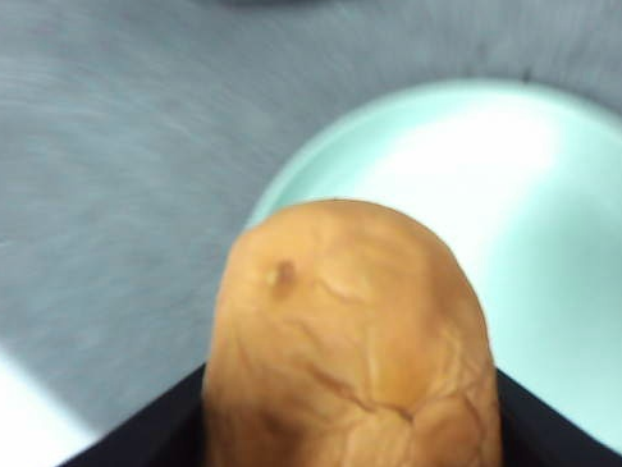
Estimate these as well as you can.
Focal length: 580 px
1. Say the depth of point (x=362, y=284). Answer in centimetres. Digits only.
8.7
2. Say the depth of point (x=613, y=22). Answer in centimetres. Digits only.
25.8
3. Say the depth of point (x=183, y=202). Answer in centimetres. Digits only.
29.2
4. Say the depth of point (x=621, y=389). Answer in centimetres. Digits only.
22.5
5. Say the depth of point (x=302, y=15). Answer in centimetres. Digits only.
29.5
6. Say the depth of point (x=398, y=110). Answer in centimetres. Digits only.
25.0
